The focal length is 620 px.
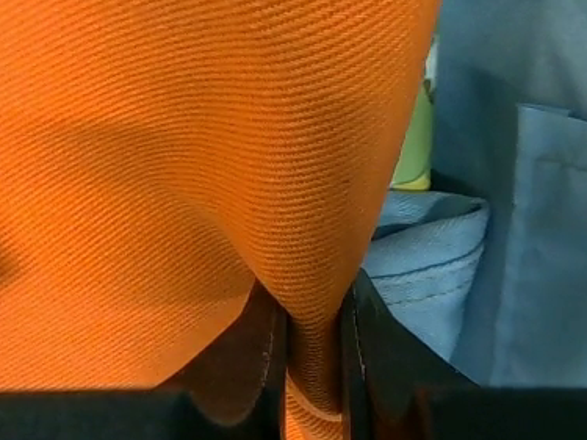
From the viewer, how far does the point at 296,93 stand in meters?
0.092

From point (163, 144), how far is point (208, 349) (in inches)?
1.51

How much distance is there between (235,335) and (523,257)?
0.090 m

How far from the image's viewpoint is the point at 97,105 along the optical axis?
10.5 centimetres

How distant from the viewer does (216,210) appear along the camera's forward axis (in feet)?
0.379

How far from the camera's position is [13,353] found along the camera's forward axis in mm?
138

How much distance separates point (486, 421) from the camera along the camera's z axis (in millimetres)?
34

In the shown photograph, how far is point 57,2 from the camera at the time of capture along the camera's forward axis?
92mm

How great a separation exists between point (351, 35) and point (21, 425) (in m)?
0.070

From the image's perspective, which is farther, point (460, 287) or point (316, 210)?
point (460, 287)

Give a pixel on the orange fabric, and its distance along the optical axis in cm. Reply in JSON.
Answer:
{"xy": [130, 88], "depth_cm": 10.3}

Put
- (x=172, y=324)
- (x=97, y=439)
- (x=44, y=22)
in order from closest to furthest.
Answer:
1. (x=97, y=439)
2. (x=44, y=22)
3. (x=172, y=324)

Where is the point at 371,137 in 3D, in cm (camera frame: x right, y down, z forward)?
(1.3, -1.4, 10.0)

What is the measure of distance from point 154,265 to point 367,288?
0.044 m

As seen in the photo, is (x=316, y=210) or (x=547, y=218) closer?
(x=316, y=210)

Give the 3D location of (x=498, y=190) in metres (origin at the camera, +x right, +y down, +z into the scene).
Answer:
(0.056, -0.008, 0.166)

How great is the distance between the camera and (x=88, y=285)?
0.424 feet

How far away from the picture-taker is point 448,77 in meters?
0.179
